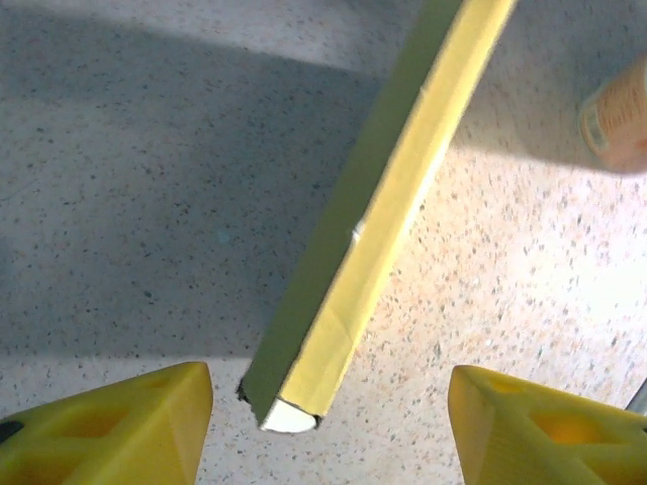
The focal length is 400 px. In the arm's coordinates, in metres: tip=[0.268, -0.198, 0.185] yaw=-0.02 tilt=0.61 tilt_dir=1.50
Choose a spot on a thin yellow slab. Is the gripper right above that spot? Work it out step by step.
Thin yellow slab: pixel (290, 383)
Going straight down, the gripper lands at: (326, 365)
Offset right in the image ≈ -0.011 m
Offset up in the image ≈ -0.004 m
Image right, in the arm's axes = (cos(yaw), sin(yaw)) = (cos(-0.02), sin(-0.02)) = (1.000, -0.020)
Image up, in the arm's axes = (-sin(yaw), cos(yaw)) = (0.020, 1.000)
Move = offset right × image right + offset up × image up = -0.011 × (1.000, -0.020) + (-0.004) × (0.020, 1.000) = (-0.011, -0.004) m
Target = tip + move = (0.268, -0.198) + (-0.011, -0.004) = (0.257, -0.202) m
Distance to move = √((-0.011)² + (-0.004)²) = 0.012 m
Lined up (within 0.02 m)? 0.012 < 0.02, so yes
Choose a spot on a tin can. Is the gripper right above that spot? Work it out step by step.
Tin can: pixel (614, 113)
Going straight down, the gripper lands at: (326, 365)
Offset right in the image ≈ 0.183 m
Offset up in the image ≈ 0.136 m
Image right, in the arm's axes = (cos(yaw), sin(yaw)) = (cos(-0.02), sin(-0.02)) = (1.000, -0.020)
Image up, in the arm's axes = (-sin(yaw), cos(yaw)) = (0.020, 1.000)
Move = offset right × image right + offset up × image up = 0.183 × (1.000, -0.020) + 0.136 × (0.020, 1.000) = (0.186, 0.132) m
Target = tip + move = (0.268, -0.198) + (0.186, 0.132) = (0.454, -0.066) m
Distance to move = √(0.186² + 0.132²) = 0.228 m
Lined up (within 0.02 m)? 0.228 ≥ 0.02, so no
